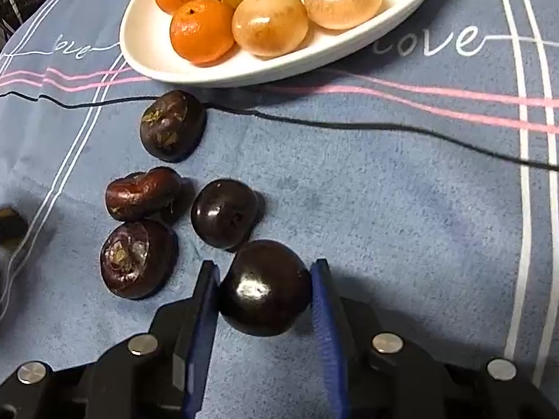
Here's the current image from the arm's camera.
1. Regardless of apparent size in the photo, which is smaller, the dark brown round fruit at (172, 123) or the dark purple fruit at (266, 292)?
the dark purple fruit
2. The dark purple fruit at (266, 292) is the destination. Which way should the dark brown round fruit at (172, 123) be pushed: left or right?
right
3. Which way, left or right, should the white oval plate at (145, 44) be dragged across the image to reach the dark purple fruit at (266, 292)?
right
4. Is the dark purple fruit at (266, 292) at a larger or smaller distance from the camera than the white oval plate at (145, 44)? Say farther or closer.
closer
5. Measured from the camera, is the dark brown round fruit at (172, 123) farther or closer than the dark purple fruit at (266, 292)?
farther
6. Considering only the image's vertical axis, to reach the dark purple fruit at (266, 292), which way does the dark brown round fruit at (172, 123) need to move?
down
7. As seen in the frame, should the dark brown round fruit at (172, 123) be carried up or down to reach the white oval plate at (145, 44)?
up
